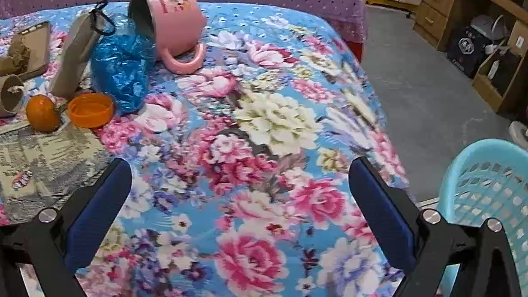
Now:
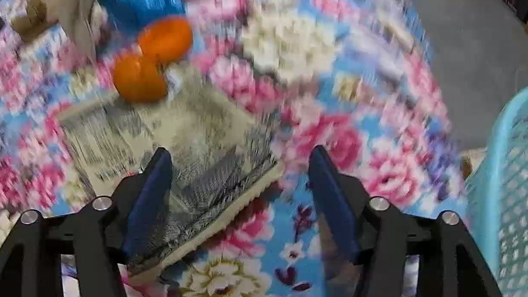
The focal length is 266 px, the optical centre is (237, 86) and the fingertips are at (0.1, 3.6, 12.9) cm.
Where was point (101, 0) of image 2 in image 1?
[91, 61]
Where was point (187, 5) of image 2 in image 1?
[178, 81]
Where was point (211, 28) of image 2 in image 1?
[205, 106]
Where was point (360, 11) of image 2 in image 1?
[333, 96]
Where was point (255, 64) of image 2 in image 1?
[251, 141]
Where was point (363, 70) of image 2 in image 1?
[339, 147]
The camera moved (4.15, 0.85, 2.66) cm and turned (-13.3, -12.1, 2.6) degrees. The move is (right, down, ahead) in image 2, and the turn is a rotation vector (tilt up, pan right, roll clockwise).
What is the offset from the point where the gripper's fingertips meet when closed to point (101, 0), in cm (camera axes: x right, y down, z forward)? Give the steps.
In image 1: (91, 61)
Lens distortion: too large to triangulate
Depth by eye ≈ 19.4 cm
Right of the camera ≈ -11.4 cm
Down from the camera ≈ -7.2 cm
From the fingertips = (right, down, depth) − fingertips = (-11.4, -7.2, 19.4) − (0.1, 3.6, 12.9) = (-11.5, -10.8, 6.5) cm
Between the fingers? no
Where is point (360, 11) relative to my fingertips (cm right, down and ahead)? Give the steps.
In image 1: (333, 96)
Lens distortion: too large to triangulate
Depth by eye ≈ 18.2 cm
Right of the camera ≈ 9.5 cm
Down from the camera ≈ -5.7 cm
From the fingertips = (right, down, depth) − fingertips = (9.5, -5.7, 18.2) − (0.1, 3.6, 12.9) = (9.4, -9.3, 5.3) cm
Between the fingers? no
